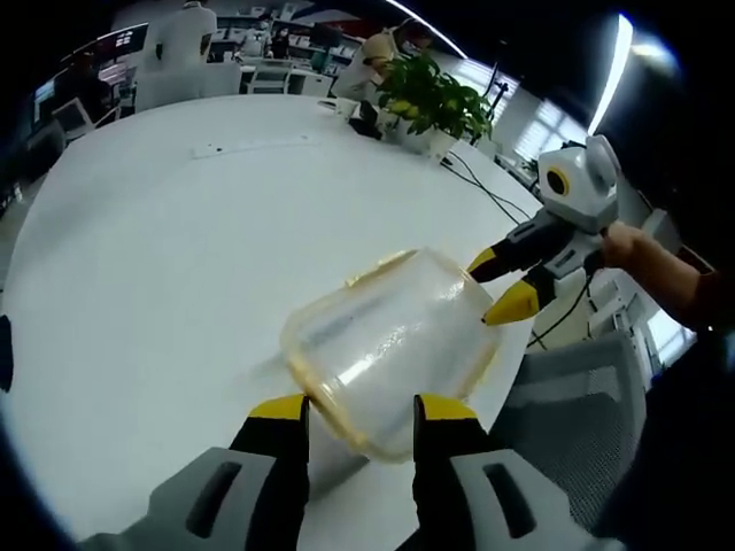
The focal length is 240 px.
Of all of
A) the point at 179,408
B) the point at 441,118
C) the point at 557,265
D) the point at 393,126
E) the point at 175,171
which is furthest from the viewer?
the point at 393,126

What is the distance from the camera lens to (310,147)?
45.0cm

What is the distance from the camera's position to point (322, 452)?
0.148m

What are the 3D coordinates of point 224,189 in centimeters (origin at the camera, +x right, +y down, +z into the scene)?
(-19.3, -13.1, 28.0)

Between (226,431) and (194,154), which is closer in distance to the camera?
(226,431)

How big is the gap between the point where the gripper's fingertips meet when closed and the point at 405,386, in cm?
3.0

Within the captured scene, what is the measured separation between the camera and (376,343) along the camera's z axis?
14.3 cm

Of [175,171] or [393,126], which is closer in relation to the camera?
[175,171]

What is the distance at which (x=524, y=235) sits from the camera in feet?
0.653

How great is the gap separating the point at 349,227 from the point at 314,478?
28.5cm

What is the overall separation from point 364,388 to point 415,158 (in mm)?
679

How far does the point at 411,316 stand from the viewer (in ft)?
0.538

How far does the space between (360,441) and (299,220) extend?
0.840 feet

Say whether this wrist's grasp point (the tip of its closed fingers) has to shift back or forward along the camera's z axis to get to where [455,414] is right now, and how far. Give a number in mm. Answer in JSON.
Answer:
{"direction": "back", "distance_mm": 40}

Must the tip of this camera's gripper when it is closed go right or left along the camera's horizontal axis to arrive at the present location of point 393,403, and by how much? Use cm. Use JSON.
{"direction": "right", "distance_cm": 1.9}

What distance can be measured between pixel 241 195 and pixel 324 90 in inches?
127.95

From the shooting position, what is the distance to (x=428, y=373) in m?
0.142

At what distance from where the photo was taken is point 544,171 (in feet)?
0.501

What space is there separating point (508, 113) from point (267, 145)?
5603 millimetres

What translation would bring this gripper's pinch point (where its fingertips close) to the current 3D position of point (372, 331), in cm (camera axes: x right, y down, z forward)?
(0.8, -2.1, 2.3)

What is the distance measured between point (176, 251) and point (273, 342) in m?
0.148

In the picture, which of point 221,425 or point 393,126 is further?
point 393,126

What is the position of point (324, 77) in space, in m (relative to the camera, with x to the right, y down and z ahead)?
(-0.504, -2.659, 2.257)

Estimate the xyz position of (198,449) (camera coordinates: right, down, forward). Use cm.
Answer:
(-11.8, 11.8, 11.2)

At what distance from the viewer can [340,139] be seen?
0.540 metres

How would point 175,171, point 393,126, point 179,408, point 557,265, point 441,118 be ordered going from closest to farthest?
point 179,408 → point 557,265 → point 175,171 → point 441,118 → point 393,126

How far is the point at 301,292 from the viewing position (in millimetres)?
230
